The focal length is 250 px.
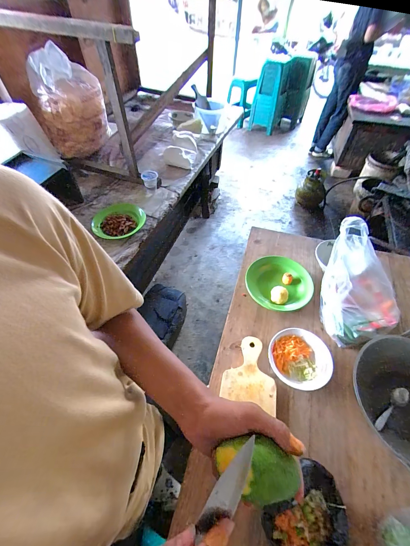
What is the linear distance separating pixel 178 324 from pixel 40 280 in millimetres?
1254

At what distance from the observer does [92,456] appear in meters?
0.24

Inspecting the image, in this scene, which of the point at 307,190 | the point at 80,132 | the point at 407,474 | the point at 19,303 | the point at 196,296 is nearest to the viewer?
the point at 19,303

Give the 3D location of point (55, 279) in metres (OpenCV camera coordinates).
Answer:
(-0.127, 0.006, 0.209)

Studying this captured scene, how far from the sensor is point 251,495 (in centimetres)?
23.6

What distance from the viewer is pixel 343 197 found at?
2.46m

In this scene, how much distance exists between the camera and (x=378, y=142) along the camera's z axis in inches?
82.69

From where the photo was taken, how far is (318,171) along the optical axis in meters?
2.24

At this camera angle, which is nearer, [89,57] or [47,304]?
[47,304]

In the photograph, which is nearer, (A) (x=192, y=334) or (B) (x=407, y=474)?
(B) (x=407, y=474)

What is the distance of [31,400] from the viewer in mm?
170

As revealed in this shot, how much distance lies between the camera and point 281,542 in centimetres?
45.7

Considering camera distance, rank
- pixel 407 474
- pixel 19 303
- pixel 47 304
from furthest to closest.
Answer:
pixel 407 474
pixel 47 304
pixel 19 303

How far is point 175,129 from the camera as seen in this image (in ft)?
4.76

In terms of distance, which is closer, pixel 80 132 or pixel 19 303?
pixel 19 303

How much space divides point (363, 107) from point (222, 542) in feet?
8.35

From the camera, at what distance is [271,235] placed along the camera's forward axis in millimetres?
1001

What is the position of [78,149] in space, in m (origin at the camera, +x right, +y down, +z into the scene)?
(-0.668, -0.653, 1.298)

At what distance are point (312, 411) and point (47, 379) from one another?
63.8cm

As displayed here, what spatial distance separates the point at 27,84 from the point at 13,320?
4.870 feet

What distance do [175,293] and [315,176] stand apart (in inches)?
69.64

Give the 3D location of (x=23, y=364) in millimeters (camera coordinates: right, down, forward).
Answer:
(-121, 61, 164)

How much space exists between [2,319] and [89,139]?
4.685 feet
